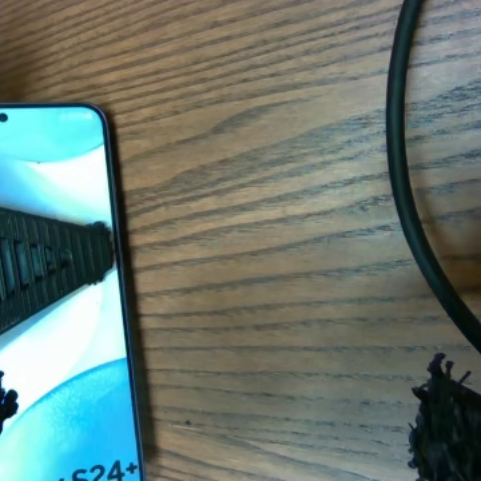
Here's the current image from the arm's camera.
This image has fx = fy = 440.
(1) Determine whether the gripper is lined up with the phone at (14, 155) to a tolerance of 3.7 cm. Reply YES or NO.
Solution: NO
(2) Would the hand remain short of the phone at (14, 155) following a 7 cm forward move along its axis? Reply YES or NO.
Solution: YES
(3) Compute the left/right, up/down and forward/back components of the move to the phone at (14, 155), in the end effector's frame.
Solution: left: 7.6 cm / up: 3.2 cm / forward: 9.0 cm
